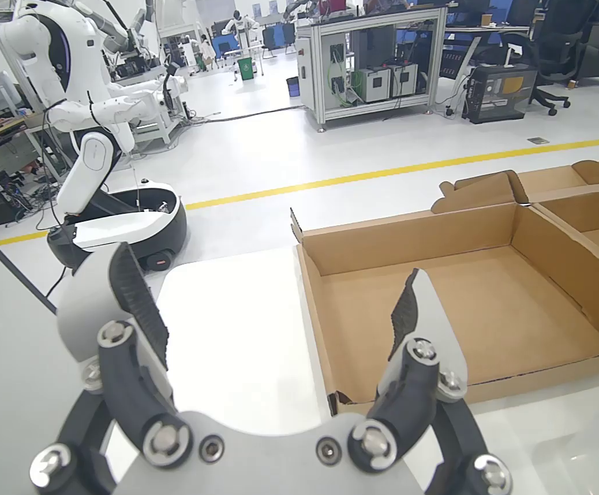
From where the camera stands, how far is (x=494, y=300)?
358 millimetres

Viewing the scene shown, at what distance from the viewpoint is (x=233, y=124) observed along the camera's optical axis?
3565mm

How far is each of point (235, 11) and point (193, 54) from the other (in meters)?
1.234

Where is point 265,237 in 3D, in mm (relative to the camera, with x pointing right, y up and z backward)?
(-214, 61, -1710)

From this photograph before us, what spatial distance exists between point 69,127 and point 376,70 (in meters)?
2.782

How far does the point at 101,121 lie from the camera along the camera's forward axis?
3.322 ft

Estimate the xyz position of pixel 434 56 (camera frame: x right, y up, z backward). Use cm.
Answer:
(133.3, 188.2, -282.2)

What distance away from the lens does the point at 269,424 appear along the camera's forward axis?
0.904 feet

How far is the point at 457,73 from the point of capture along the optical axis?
2.904 m

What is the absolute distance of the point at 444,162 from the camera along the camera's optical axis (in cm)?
217.5

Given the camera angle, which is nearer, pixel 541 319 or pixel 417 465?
pixel 417 465

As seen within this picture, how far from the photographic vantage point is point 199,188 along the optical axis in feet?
7.677

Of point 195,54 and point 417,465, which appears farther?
point 195,54

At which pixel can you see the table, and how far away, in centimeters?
(232, 306), 40.0 centimeters

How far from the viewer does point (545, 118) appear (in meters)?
2.653

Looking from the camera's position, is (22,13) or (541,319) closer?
(541,319)

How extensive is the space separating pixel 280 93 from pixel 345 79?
69.95 inches

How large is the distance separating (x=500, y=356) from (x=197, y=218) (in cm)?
195.3
